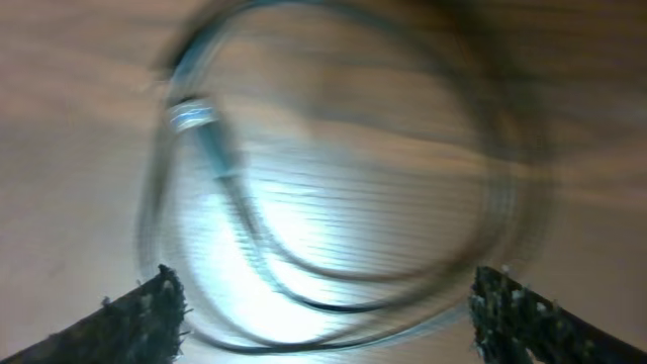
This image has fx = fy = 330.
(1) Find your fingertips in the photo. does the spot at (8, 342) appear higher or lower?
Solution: lower
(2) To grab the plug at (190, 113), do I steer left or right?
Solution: left
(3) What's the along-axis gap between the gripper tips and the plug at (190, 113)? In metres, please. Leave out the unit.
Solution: 0.088
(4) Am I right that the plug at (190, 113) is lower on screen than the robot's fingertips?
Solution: no
